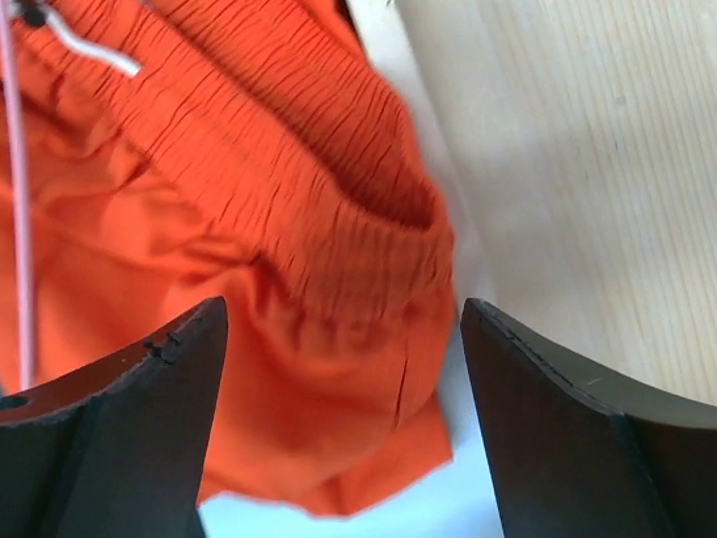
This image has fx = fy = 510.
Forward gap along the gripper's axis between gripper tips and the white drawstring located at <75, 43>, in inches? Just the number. 4.3
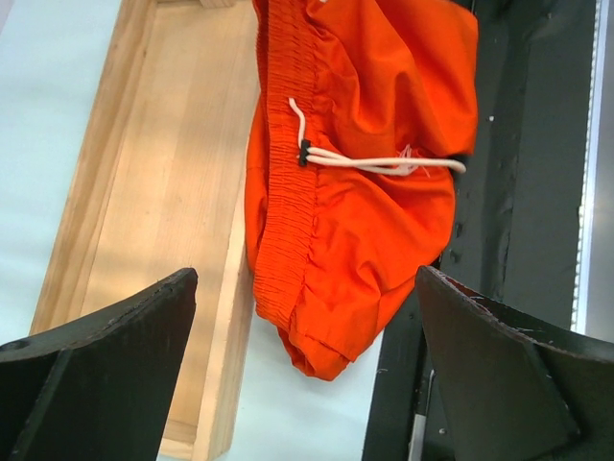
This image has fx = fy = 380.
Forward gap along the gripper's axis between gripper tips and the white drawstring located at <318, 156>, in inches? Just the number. 7.8
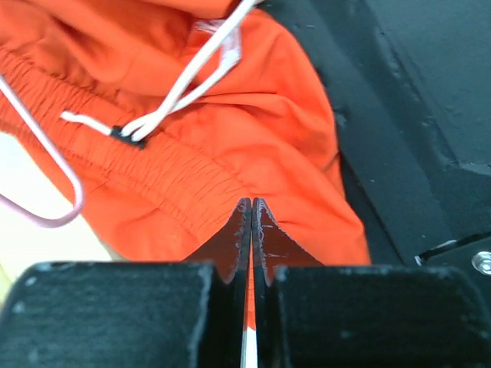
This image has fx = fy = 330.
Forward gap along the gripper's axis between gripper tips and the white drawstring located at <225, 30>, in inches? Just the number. 3.4
